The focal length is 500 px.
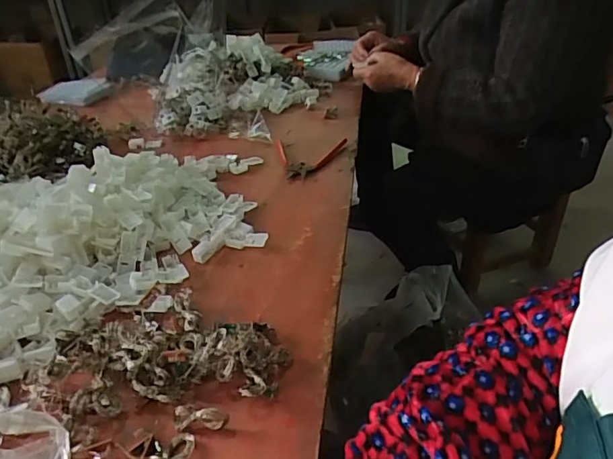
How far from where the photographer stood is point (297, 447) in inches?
15.38

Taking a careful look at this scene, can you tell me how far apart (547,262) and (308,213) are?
99.4 cm

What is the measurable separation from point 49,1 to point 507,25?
6.833 feet

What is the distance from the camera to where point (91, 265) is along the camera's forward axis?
0.582 meters

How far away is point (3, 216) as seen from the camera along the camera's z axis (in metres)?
0.578

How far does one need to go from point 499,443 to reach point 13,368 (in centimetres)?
41.3

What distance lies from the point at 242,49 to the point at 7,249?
649 mm

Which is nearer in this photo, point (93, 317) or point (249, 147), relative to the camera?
point (93, 317)

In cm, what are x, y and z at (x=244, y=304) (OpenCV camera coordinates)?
(-6.5, 7.8, 52.8)

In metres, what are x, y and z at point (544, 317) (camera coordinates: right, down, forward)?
(0.155, 0.057, 0.329)

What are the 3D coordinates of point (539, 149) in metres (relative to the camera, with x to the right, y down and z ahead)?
(0.461, -0.159, 0.999)

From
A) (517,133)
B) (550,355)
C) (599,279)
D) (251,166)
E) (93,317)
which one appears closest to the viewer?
(599,279)

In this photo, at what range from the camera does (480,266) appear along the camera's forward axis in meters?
1.326

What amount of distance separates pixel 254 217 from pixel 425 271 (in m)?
0.474

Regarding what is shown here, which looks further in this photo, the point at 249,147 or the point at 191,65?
the point at 191,65

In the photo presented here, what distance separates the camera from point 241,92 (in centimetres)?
95.9

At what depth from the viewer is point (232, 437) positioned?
15.74 inches

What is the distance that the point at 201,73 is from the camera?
39.76 inches

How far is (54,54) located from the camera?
2.547 meters

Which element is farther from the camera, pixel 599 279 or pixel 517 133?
pixel 517 133

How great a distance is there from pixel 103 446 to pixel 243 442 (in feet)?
0.351

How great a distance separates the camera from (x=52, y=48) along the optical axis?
99.29 inches

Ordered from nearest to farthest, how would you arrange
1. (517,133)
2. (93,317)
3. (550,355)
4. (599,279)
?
(599,279) → (550,355) → (93,317) → (517,133)
